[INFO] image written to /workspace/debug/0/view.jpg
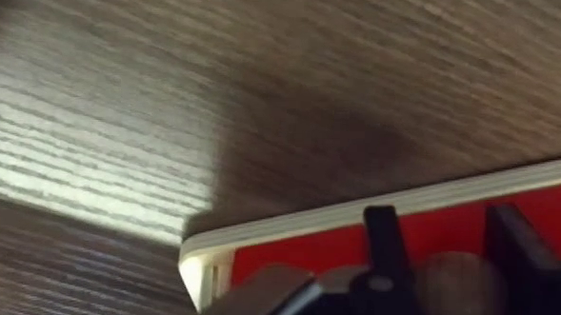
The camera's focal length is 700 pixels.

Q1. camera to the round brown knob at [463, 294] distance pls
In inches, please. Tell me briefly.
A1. Maybe 6.2 inches.

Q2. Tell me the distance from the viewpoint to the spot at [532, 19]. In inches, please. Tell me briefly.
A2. Somewhere near 7.1 inches.

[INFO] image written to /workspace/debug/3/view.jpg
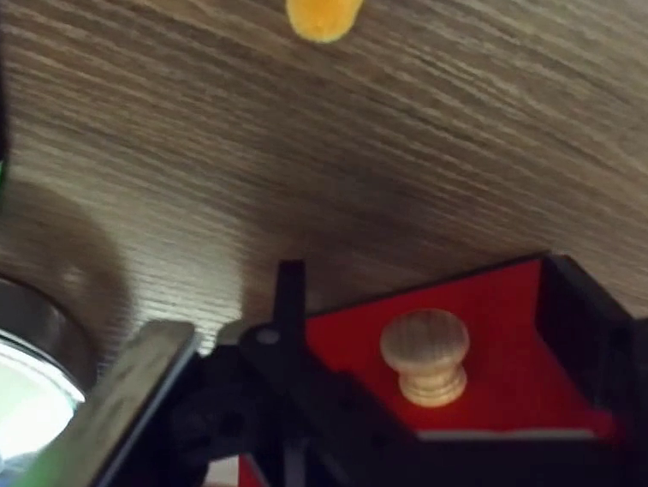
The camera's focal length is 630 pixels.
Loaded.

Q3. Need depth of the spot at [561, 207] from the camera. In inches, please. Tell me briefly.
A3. The depth is 8.6 inches.

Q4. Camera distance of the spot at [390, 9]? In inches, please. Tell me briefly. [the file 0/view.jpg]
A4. Somewhere near 7.1 inches.

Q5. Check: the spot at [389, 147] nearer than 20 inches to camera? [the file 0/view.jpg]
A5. yes

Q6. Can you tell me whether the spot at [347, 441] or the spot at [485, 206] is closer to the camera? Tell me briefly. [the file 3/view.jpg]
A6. The spot at [347, 441] is the nearer one.

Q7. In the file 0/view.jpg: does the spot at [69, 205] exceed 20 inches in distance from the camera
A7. no

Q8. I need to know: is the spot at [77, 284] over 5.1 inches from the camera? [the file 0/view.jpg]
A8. yes

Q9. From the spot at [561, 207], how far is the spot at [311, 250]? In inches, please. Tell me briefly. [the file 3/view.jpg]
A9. Estimated: 3.5 inches.

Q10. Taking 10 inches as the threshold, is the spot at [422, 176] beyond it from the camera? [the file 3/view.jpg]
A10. no

